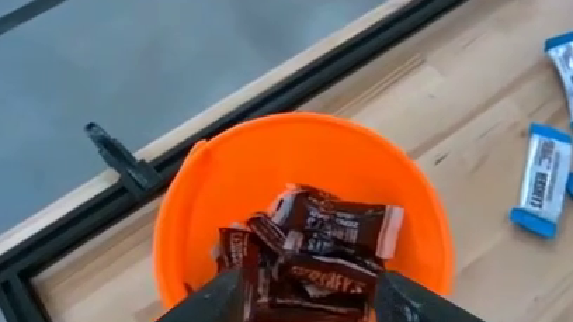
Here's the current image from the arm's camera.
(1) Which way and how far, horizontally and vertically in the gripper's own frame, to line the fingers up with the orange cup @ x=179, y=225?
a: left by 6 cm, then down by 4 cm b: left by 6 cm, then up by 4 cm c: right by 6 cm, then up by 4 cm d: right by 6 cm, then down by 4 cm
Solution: a
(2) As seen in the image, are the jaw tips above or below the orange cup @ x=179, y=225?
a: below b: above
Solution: a
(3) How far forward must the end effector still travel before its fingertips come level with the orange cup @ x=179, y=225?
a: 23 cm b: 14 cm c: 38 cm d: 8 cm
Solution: b
